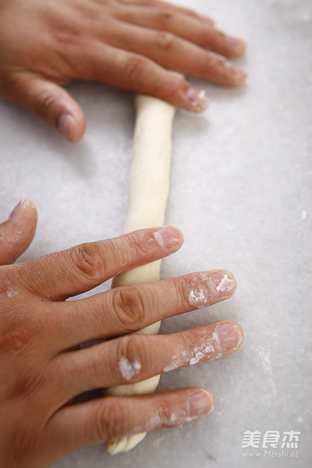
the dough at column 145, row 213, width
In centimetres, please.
1.8 cm

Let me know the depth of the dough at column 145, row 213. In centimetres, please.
20.0 cm

